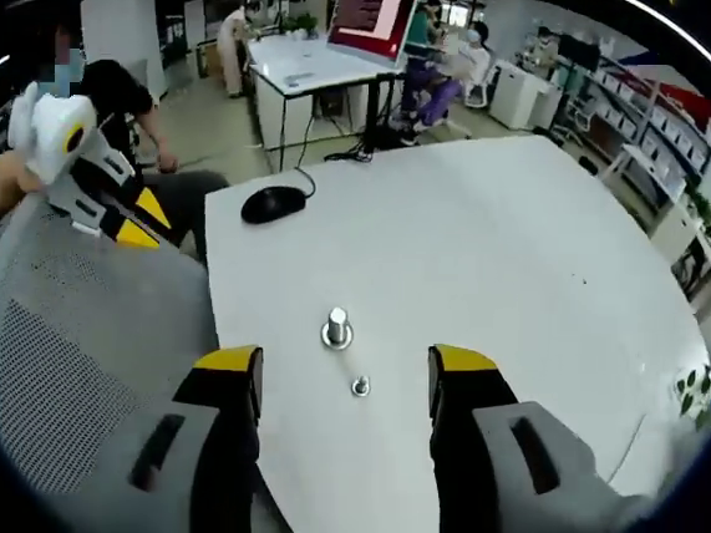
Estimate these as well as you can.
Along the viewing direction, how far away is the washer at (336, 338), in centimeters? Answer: Approx. 27.1 centimeters.
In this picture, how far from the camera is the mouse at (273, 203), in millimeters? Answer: Approx. 417 millimeters.
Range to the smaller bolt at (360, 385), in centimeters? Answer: Approx. 25.5 centimeters.
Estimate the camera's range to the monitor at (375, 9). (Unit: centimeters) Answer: Approx. 43.1 centimeters.
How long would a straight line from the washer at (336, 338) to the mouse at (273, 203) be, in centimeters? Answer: Approx. 24.0 centimeters.
